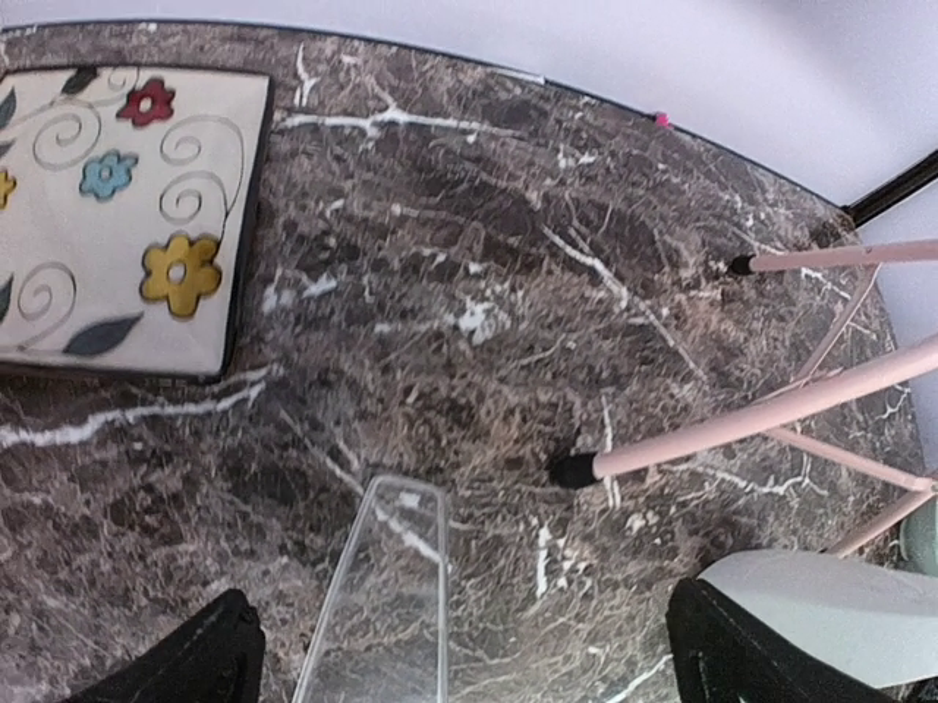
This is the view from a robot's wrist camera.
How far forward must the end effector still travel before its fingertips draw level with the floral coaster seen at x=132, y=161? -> 0.198 meters
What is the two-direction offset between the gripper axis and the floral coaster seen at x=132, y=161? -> 0.193 meters to the left and 0.093 meters up
